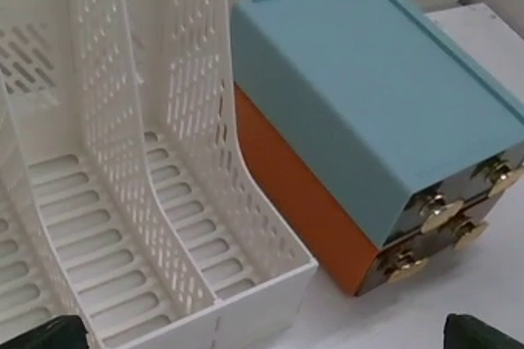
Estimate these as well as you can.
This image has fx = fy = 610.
Along the line the hand is pointing, how far ahead of the fingertips does the teal box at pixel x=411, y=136 lie?
A: 17 cm B: 44 cm C: 27 cm
C
The teal box sideways from the fingers: how far?
A: 10 cm to the left B: 10 cm to the right
B
